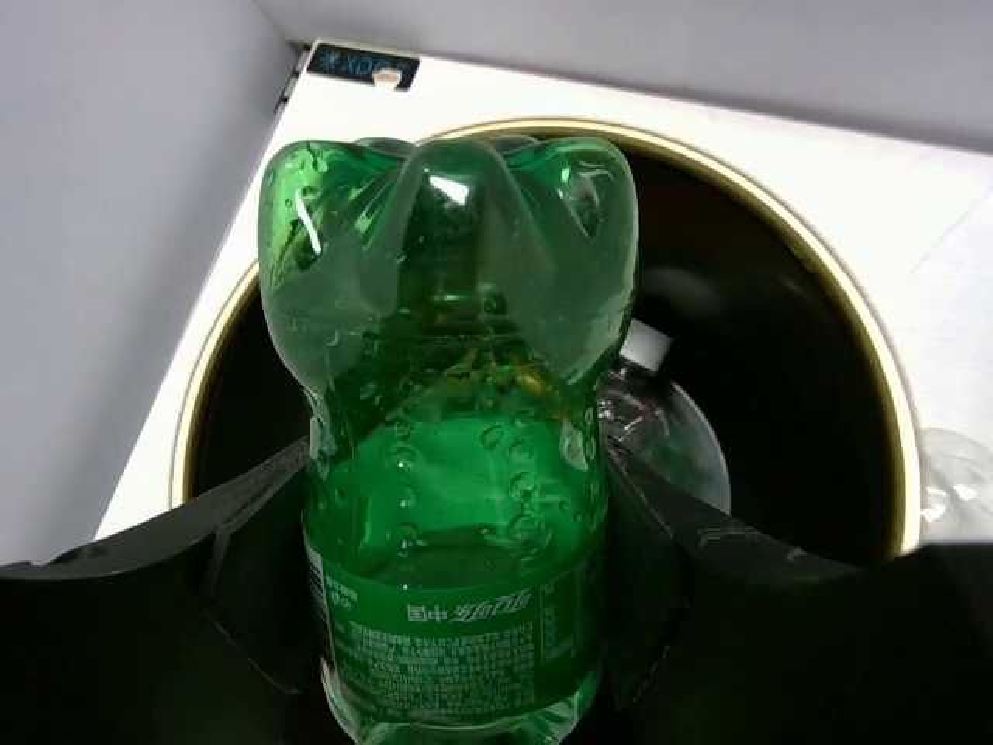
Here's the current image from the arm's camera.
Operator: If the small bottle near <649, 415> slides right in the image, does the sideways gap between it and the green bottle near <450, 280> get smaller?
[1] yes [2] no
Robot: 2
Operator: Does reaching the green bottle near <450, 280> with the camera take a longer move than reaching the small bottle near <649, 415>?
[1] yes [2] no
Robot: 2
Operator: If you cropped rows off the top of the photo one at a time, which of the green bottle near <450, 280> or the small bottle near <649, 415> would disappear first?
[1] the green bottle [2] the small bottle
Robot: 1
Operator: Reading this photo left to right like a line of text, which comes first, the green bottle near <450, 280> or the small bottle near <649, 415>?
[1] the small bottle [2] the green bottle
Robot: 2
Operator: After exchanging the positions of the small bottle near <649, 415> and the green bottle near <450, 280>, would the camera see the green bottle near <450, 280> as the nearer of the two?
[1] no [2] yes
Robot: 1
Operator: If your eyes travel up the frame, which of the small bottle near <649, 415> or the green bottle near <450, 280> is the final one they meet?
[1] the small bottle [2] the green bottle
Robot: 2
